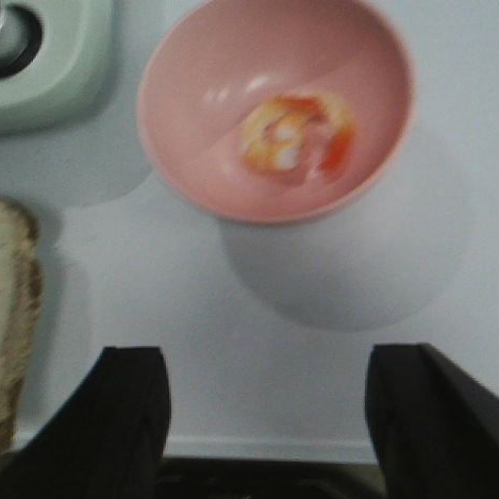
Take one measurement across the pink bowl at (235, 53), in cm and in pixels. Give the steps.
True span: about 13.1 cm
Edge pixels: (137, 111), (409, 111)
Span in pixels = 409 - 137 = 272 px
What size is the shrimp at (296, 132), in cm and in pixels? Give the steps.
True span: about 6.3 cm
Edge pixels: (240, 135), (353, 131)
Span in pixels = sqrt((353 - 240)^2 + (135 - 131)^2) = 113 px
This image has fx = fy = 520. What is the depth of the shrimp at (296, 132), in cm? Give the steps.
Distance from the camera = focal length * true span / span in pixels = 520 * 6.3 / 113 = 29.0 cm
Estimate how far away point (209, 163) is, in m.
0.29
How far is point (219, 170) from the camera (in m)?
0.29
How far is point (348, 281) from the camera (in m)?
0.28
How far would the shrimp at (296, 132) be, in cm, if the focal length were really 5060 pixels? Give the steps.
Distance from the camera = focal length * true span / span in pixels = 5060 * 6.3 / 113 = 282.1 cm
